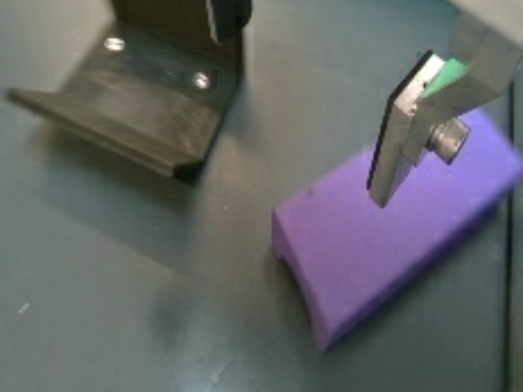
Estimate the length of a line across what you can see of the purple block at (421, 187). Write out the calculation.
Actual size ≈ 14.9 cm
Endpoints: (298, 280), (497, 131)
Size in pixels = √((497 − 298)² + (280 − 131)²) = 249 px
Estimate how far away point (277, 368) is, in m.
0.194
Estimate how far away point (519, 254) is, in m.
0.219
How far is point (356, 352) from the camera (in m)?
0.200
